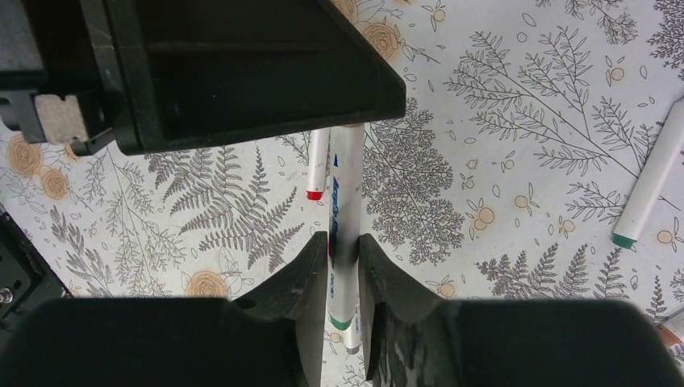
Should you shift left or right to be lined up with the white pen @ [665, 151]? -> right
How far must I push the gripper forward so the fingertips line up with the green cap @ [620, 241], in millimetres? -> 37
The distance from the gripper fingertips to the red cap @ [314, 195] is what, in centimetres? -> 10.9
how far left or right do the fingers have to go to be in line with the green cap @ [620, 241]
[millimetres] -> 175 right
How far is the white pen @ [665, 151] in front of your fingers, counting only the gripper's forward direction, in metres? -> 0.074
